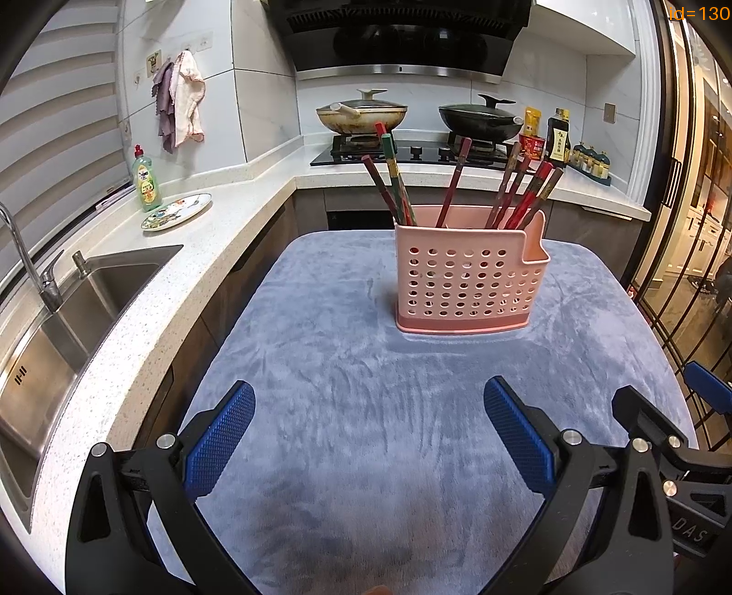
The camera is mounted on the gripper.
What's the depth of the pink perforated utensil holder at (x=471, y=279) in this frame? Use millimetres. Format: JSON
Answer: {"estimate_mm": 294}
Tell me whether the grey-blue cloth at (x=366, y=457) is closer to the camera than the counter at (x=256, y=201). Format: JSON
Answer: {"estimate": true}
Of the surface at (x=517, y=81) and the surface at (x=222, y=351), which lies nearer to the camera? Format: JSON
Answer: {"estimate": "surface at (x=222, y=351)"}
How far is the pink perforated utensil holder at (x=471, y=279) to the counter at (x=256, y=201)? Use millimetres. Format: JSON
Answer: {"estimate_mm": 505}
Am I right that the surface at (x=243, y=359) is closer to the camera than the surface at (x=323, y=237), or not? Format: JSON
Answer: {"estimate": true}
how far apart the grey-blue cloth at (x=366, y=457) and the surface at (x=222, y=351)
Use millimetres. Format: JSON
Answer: {"estimate_mm": 239}
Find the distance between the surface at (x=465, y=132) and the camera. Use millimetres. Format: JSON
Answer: {"estimate_mm": 825}
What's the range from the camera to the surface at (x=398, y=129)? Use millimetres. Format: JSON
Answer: {"estimate_mm": 1121}
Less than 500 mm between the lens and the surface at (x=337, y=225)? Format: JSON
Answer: {"estimate": false}
